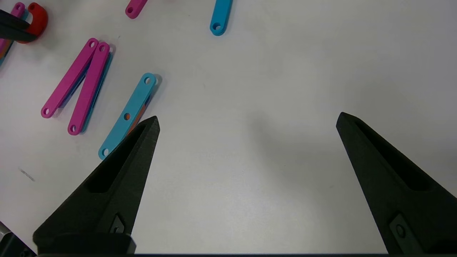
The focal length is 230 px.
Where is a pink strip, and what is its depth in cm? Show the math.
Location: (102, 51)
Edges: (72, 135), (105, 42)
Apparent span = sqrt((105 - 72)**2 + (135 - 42)**2) = 99 px
Physical span ~ 12.8 cm
Distance from the camera = focal length * physical span / apparent span = 230 * 12.8 / 99 = 29.7 cm
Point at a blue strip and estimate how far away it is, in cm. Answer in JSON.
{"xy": [145, 88], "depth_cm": 27.7}
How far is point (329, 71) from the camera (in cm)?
23.6
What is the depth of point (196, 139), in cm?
26.0
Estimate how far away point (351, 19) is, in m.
0.24
